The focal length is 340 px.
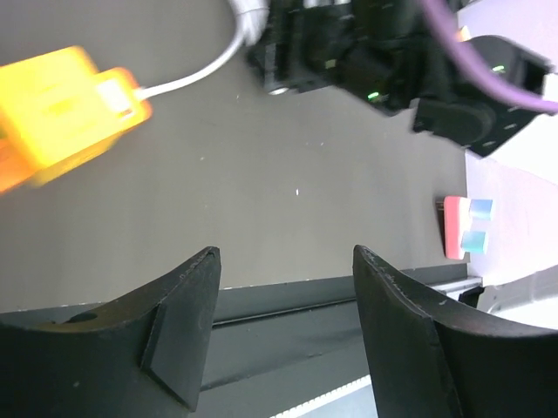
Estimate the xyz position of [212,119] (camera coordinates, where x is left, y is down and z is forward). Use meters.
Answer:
(0.080, -0.101, 0.380)

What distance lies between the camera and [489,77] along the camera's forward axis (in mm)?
230

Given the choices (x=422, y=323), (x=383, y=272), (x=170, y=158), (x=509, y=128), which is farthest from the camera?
(x=170, y=158)

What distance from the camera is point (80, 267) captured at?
290 millimetres

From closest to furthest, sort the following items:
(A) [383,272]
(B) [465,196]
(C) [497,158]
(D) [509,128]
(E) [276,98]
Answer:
(A) [383,272] < (D) [509,128] < (C) [497,158] < (E) [276,98] < (B) [465,196]

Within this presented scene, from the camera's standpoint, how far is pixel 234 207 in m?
0.394

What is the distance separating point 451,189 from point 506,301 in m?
0.353

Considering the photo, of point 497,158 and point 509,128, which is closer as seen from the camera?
point 509,128

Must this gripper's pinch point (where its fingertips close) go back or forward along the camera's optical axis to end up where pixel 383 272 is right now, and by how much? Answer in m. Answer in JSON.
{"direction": "back", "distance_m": 0.040}

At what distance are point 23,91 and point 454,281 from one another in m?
0.817

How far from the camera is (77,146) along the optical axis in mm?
225

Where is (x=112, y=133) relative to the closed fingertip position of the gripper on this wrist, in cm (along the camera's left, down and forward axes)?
(12.4, -7.4, 9.5)

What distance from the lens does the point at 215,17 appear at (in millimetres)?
390

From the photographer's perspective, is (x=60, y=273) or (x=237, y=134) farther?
(x=237, y=134)

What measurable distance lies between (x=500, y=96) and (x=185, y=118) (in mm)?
284

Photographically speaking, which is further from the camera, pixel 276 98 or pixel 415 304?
pixel 276 98

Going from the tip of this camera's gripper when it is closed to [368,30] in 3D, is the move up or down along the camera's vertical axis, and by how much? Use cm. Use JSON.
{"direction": "up", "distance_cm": 15.3}

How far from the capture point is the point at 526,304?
42.9 cm

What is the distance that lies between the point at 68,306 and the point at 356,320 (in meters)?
0.389

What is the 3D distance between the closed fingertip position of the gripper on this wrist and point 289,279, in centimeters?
30.2

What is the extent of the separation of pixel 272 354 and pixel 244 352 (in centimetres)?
4.3

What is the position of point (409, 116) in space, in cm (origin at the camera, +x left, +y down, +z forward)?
(-24.5, -18.2, 65.9)

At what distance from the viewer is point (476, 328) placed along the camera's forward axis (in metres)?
0.061

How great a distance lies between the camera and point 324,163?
19.53 inches

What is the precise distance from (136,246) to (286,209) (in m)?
0.192

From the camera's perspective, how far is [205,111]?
1.231 feet

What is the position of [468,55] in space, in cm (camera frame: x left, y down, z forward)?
(-13.0, -10.8, 23.6)
